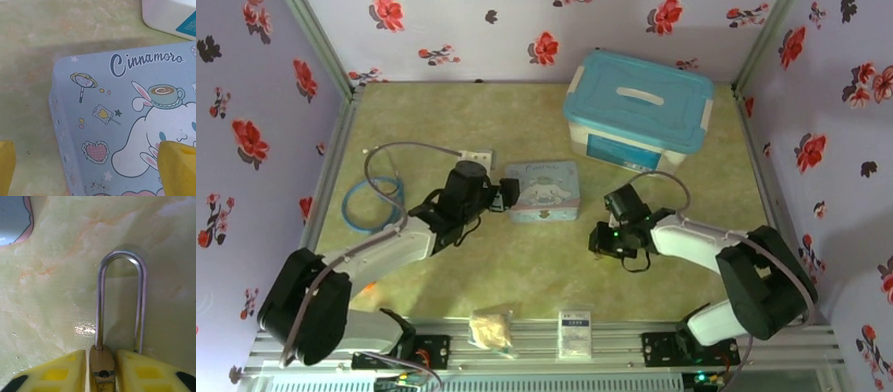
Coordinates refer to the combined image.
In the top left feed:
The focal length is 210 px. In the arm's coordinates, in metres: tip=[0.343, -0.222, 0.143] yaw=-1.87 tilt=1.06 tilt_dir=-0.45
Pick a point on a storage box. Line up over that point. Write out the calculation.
Storage box: at (158, 105)
Where the gripper would land: (51, 167)
Offset right in the image ~ 0.076 m
Offset up in the image ~ 0.044 m
Image right, in the arm's axes = (cos(yaw), sin(yaw)) = (cos(-1.87), sin(-1.87)) = (-0.295, -0.956)
Image up, in the arm's axes = (-sin(yaw), cos(yaw)) = (0.956, -0.295)
Move = offset right * image right + offset up * image up = 0.076 * (-0.295, -0.956) + 0.044 * (0.956, -0.295) = (0.020, -0.086) m
Target = tip + move = (0.343, -0.222) + (0.020, -0.086) = (0.363, -0.308) m
Length of the move = sqrt(0.020**2 + (-0.086)**2) = 0.088 m
Already lined up (within 0.02 m)? 0.088 >= 0.02, so no
